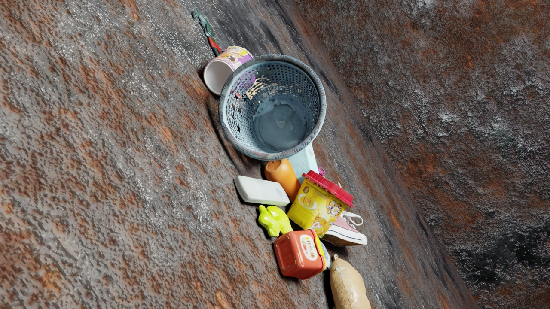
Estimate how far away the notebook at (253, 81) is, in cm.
111.7
